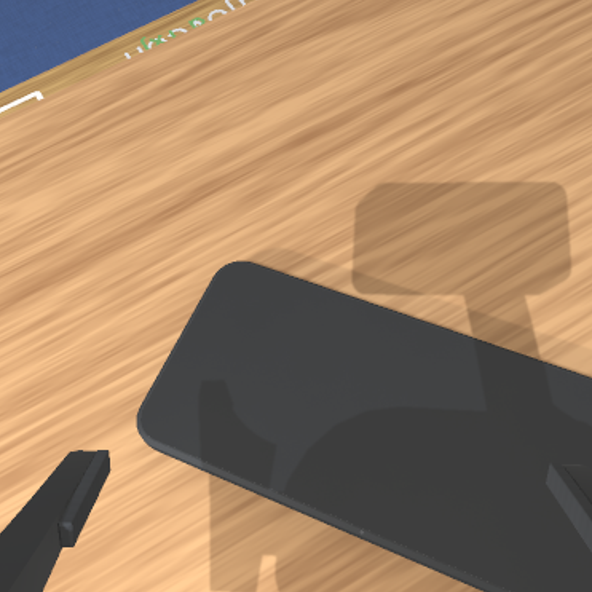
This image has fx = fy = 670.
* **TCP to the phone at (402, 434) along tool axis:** 0.071 m.
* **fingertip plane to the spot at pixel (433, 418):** 0.074 m.
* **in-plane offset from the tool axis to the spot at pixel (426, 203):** Right by 0.044 m and up by 0.030 m.
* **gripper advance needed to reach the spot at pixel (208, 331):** 0.103 m.
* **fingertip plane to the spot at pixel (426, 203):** 0.145 m.
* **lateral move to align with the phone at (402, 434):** Right by 0.027 m.
